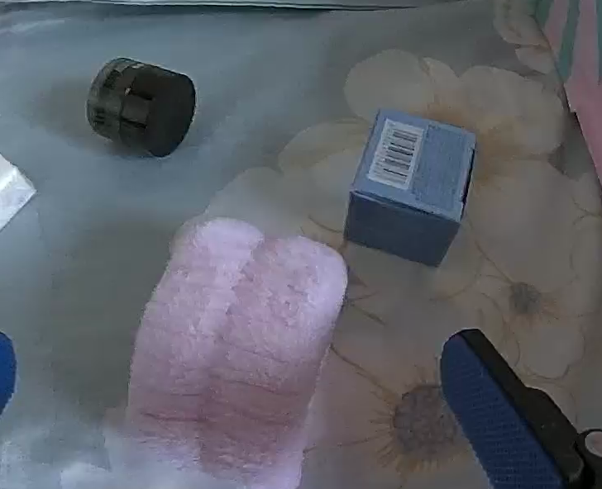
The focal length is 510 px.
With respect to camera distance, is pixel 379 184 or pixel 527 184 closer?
pixel 379 184

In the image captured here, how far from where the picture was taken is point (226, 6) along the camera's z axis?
23.6 cm

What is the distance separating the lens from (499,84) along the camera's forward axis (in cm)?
21.8

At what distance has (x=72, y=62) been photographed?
0.223m

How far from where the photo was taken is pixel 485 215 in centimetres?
18.4

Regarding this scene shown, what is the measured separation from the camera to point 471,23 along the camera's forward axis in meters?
0.234

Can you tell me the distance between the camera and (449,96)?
213 mm

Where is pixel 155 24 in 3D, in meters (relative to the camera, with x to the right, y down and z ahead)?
(-0.072, -0.111, 0.232)

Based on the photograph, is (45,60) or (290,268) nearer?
(290,268)

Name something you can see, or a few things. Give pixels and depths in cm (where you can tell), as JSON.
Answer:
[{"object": "pink fluffy towel", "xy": [245, 350]}, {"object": "blue small box", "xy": [413, 184], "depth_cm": 15.0}]

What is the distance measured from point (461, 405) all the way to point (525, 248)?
93 mm

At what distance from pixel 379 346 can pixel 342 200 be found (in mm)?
56

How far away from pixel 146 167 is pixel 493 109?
0.152 meters

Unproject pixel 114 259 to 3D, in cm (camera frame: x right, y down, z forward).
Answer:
(-6.7, 0.6, 17.6)

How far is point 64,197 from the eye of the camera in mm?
187

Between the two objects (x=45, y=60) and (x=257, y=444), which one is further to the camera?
(x=45, y=60)

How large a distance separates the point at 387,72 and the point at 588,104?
9.4 cm

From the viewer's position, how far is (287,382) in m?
0.130
